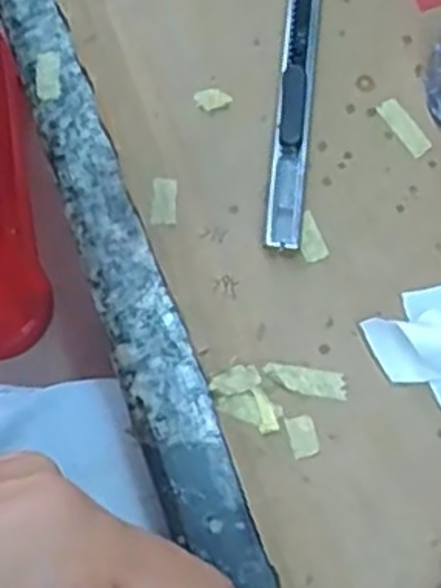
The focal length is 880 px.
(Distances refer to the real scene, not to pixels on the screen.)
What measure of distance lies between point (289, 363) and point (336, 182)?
60mm

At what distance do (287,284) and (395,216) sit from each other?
0.134ft

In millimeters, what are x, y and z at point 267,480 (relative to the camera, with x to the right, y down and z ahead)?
(13, 52, 255)

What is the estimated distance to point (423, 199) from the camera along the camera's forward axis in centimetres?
27.8

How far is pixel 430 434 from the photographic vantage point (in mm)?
259

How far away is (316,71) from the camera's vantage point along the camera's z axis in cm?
28.3

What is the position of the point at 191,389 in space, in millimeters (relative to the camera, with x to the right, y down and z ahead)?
(-9, 28, 266)

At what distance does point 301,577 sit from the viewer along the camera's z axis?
0.248m

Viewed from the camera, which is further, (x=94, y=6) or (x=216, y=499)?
(x=94, y=6)

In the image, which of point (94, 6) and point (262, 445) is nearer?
point (262, 445)

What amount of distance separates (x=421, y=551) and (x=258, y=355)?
0.228ft

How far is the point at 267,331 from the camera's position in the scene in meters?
0.265

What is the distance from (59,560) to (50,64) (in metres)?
0.179

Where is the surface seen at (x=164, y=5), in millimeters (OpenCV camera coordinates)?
(-19, -98, 290)

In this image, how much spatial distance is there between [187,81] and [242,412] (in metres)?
0.108

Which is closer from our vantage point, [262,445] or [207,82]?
[262,445]

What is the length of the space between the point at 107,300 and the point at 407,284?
9.2cm

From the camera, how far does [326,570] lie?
0.248 meters

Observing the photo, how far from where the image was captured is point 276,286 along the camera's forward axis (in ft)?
0.886

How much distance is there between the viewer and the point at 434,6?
296 mm

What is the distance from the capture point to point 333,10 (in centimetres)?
29.3
